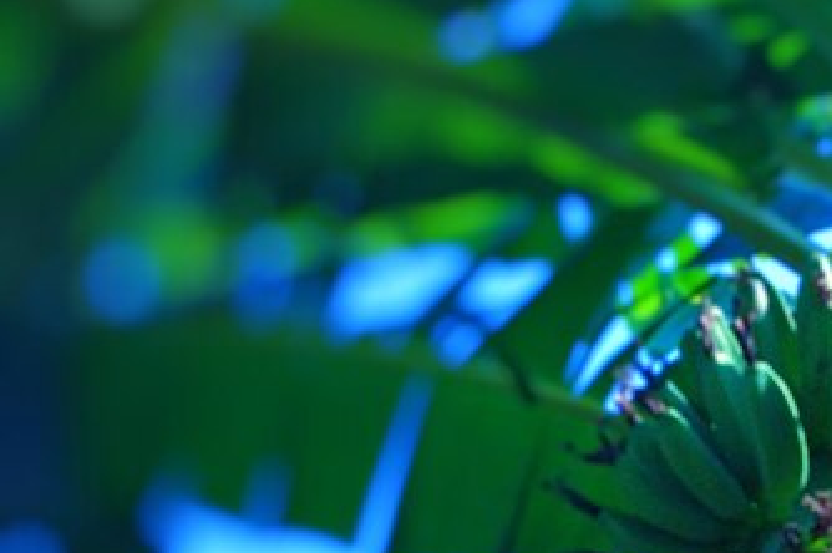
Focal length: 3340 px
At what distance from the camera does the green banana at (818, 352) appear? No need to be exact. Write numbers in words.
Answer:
six feet
